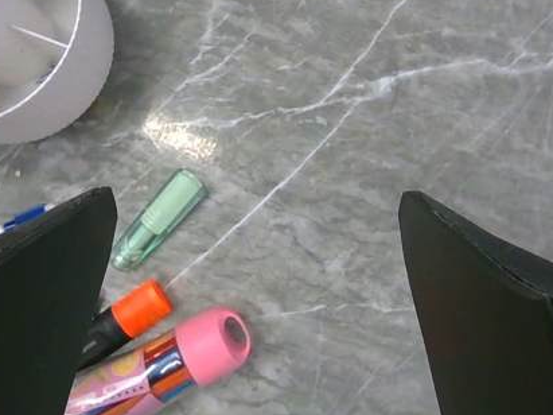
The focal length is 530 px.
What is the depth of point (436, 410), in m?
0.363
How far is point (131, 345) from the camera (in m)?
0.370
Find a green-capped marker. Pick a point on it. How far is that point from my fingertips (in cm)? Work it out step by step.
Where the fingertips would meet: pixel (253, 201), depth ≈ 14.9 cm
Green-capped marker: pixel (183, 192), depth ≈ 37.7 cm
Forward = object depth - fingertip depth = 37.7 - 14.9 = 22.8 cm
Right of the fingertips ≈ -5.8 cm
Down from the fingertips ≈ 2.2 cm
Straight-line distance = √(forward² + right² + down²) = √(22.8² + (-5.8)² + 2.2²) = 23.6 cm
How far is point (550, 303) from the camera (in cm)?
7.0
